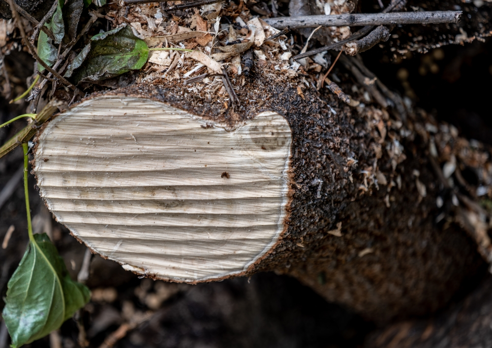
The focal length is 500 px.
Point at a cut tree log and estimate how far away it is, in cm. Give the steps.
Position in the image: (258, 191)
Opposite edges: (37, 146), (475, 246)
Size in the image = sqrt((475 - 37)^2 + (246 - 146)^2) = 449 px
True size ≈ 30.9 cm
Depth = focal length * true size / size in the image = 500 * 30.9 / 449 = 34.4 cm
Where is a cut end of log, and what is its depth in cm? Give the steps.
Position in the image: (166, 186)
Opposite edges: (36, 161), (286, 208)
Size in the image = sqrt((286 - 36)^2 + (208 - 161)^2) = 254 px
True size ≈ 16.9 cm
Depth = focal length * true size / size in the image = 500 * 16.9 / 254 = 33.3 cm
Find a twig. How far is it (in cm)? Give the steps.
Position in the image: (365, 19)
Opposite edges: (266, 22), (461, 13)
Size in the image = sqrt((461 - 266)^2 + (22 - 13)^2) = 195 px
True size ≈ 13.7 cm
Depth = focal length * true size / size in the image = 500 * 13.7 / 195 = 35.1 cm
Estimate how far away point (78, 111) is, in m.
0.314
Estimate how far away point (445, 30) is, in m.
0.410
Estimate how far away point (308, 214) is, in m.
0.351
